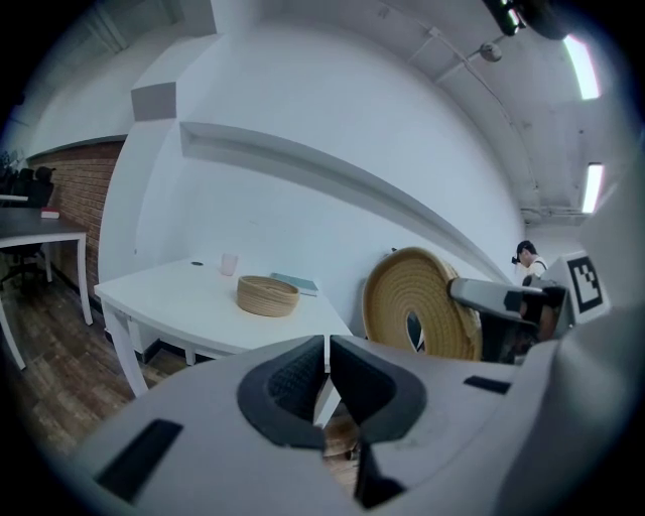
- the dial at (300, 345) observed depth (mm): Not in frame
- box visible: 1
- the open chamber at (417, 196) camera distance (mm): Not in the image
